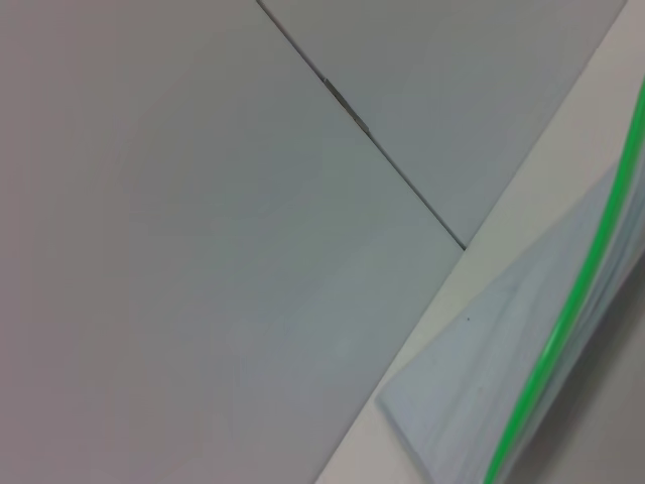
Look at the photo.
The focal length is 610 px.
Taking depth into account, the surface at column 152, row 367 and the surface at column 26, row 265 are 10cm apart.
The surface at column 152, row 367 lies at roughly 37cm from the camera.
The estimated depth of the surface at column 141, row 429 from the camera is 37cm.
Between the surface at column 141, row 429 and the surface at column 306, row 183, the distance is 19cm.
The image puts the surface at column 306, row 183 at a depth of 42cm.
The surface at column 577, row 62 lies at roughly 52cm from the camera.
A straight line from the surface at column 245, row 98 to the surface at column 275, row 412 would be 21cm long.
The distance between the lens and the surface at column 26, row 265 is 32cm.
